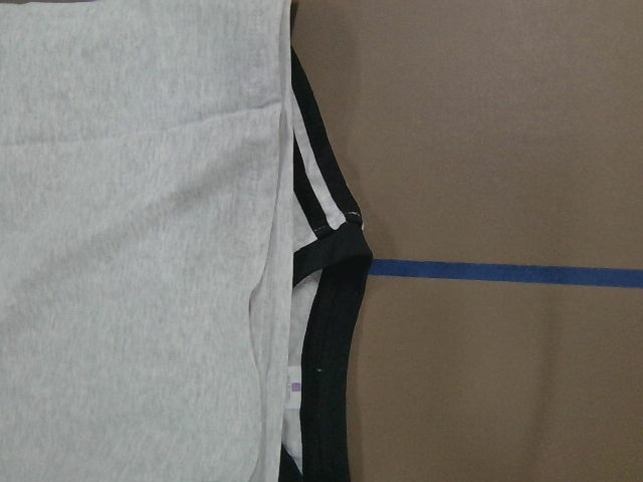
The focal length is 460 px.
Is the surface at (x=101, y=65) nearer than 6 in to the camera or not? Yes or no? No
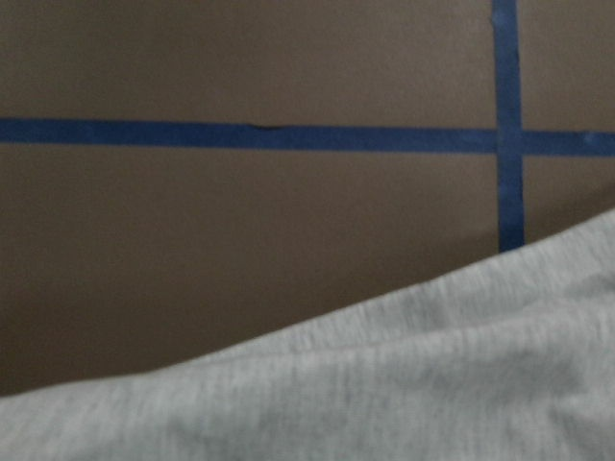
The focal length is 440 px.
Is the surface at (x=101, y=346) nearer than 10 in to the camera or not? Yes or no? Yes
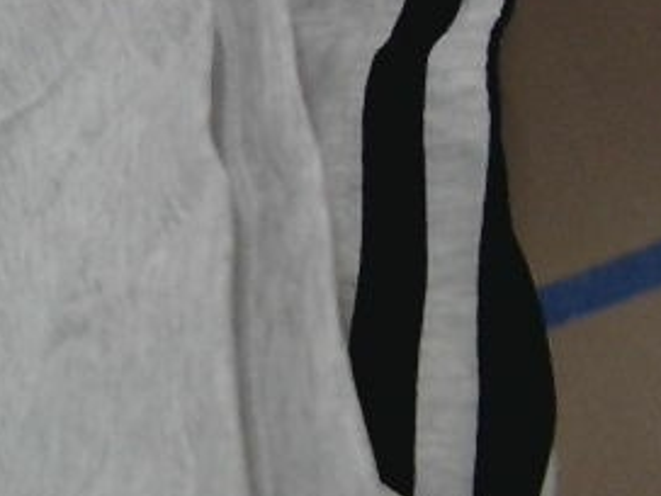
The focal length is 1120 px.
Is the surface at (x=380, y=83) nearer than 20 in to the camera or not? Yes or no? Yes
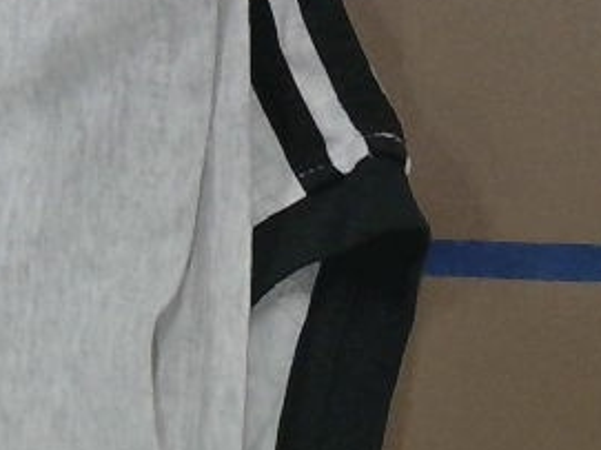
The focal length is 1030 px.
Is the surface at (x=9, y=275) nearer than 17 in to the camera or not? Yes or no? Yes
